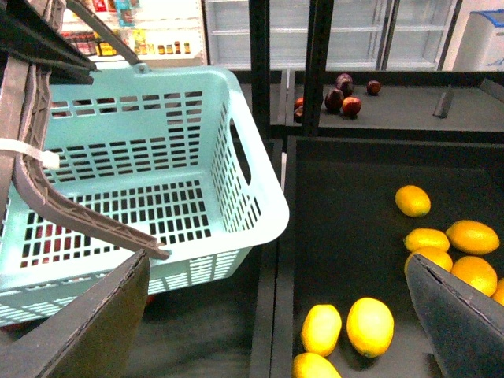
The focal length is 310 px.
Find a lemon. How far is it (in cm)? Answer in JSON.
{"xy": [370, 320], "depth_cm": 45.8}
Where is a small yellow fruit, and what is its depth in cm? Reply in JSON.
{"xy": [320, 328], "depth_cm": 46.1}
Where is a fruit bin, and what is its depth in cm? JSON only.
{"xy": [140, 139], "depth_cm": 52.2}
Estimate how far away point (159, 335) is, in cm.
48.8
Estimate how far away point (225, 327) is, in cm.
49.4
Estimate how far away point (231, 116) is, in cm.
44.0
